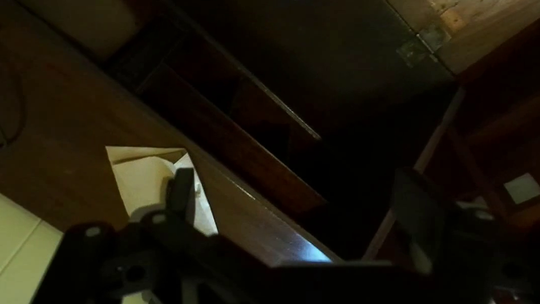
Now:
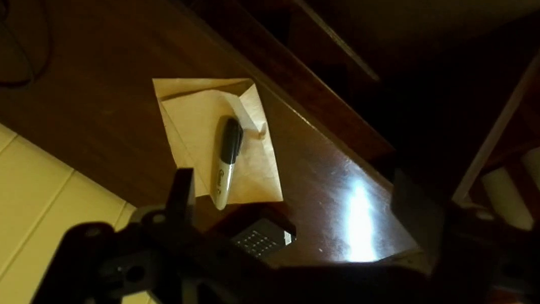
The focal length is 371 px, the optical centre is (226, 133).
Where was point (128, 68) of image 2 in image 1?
[85, 137]
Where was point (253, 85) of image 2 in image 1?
[186, 153]
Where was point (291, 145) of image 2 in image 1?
[224, 202]
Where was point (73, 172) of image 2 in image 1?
[40, 221]
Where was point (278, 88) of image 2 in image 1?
[208, 156]
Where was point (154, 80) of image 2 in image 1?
[107, 147]
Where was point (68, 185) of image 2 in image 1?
[35, 234]
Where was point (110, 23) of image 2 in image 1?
[70, 103]
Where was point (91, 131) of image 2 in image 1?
[55, 187]
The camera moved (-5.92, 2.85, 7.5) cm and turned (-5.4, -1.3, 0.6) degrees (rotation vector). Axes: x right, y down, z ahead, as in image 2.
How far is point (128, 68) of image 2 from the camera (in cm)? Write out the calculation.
In image 1: (85, 137)
Lens distortion: small
With the camera's turn undone = (85, 137) rotated by (5.4, 1.3, -0.6) degrees = (94, 104)
Parallax in y = 104 − 68 = 36 px
Pixels from centre = 104 − 133 = -29 px
Depth = (focal length × move down − pixels from centre × move ahead) / parallax = (371 × 2.85 − (-29) × 7.5) / 36 = (1057.35 − (-217.5)) / 36 = 1274.85 / 36 = 35.4 cm
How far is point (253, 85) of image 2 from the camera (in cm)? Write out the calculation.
In image 1: (186, 153)
Lens distortion: small
With the camera's turn undone = (186, 153) rotated by (5.4, 1.3, -0.6) degrees = (195, 118)
Parallax in x = 195 − 253 = -58 px
Pixels from centre = 195 − 226 = -31 px
Depth = (focal length × move right − pixels from centre × move ahead) / parallax = (371 × (-5.92) − (-31) × 7.5) / (-58) = (-2196.32 − (-232.5)) / (-58) = -1963.82 / (-58) = 33.9 cm
